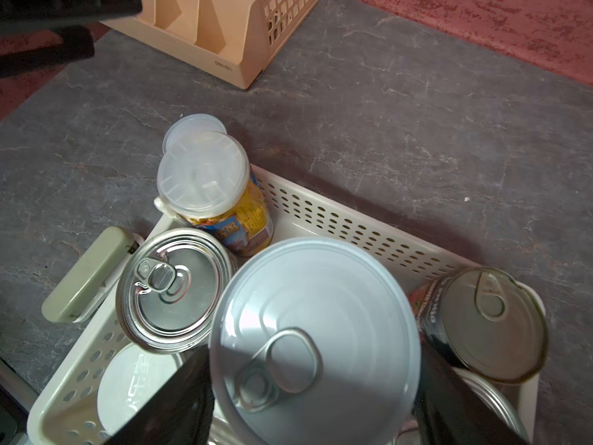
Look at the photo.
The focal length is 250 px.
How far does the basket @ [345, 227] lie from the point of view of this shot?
Approximately 10.4in.

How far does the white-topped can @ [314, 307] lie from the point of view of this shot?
Approximately 3.4in.

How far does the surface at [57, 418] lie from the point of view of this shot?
Approximately 8.2in.

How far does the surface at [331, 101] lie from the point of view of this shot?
Approximately 15.2in.

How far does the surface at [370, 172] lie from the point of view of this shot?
Approximately 13.4in.

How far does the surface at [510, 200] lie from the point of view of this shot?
Approximately 12.4in.

